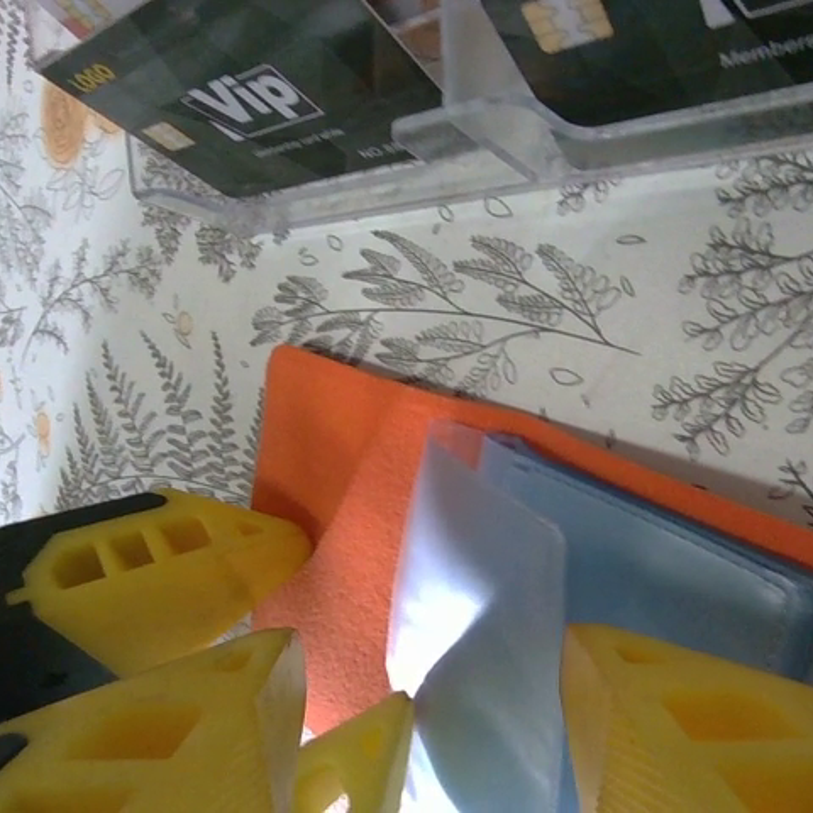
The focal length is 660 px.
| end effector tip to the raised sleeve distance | 38 mm |
